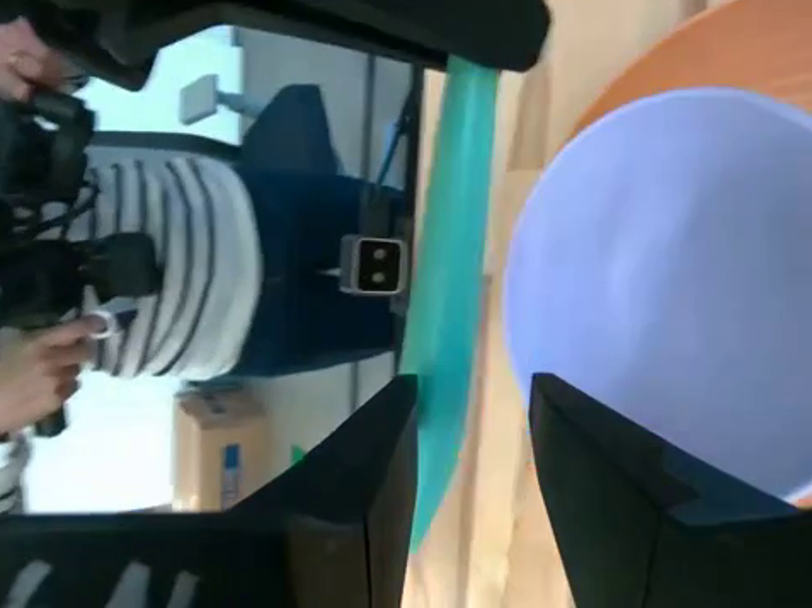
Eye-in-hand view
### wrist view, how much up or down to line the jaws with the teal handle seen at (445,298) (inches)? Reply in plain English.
About 0.7in up.

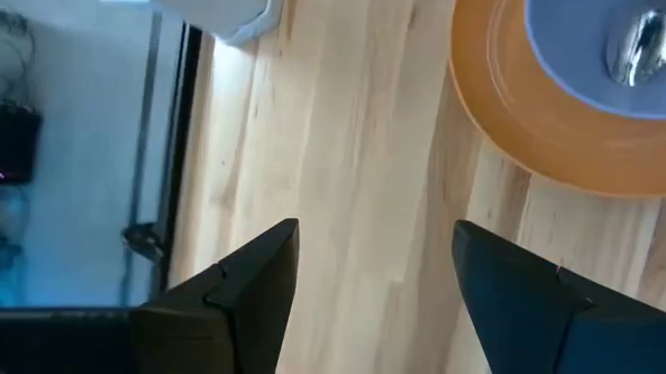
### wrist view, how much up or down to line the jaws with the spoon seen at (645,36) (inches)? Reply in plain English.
About 2.4in up.

